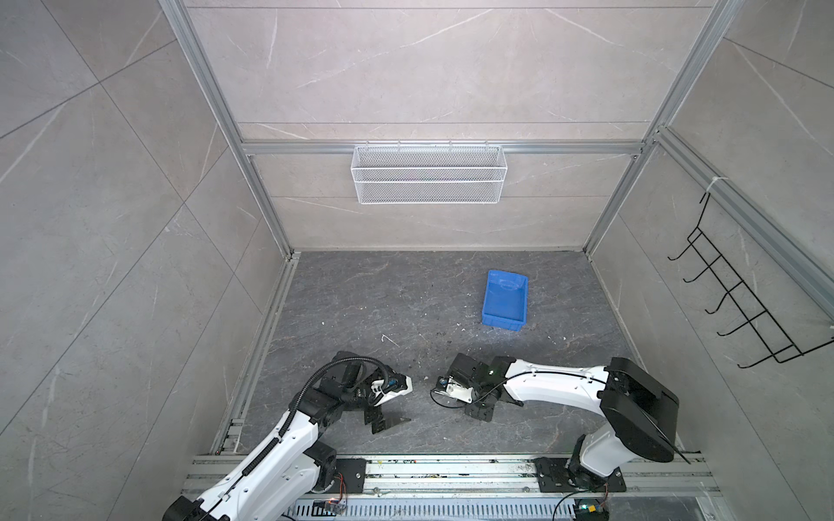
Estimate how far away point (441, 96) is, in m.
0.839
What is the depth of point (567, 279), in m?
1.154
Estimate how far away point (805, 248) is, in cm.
57.3
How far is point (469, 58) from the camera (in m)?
0.777
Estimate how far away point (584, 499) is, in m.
0.759
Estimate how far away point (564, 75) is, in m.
0.808
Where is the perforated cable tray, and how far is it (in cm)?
(621, 509), 71.0 cm
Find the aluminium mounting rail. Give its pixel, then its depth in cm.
(428, 477), 76.1 cm
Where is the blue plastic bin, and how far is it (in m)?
(504, 300), 1.086 m
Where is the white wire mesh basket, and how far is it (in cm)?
(378, 180), 95.9 cm
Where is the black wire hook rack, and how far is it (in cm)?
(738, 305), 68.0 cm
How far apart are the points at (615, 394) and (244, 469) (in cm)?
54.8
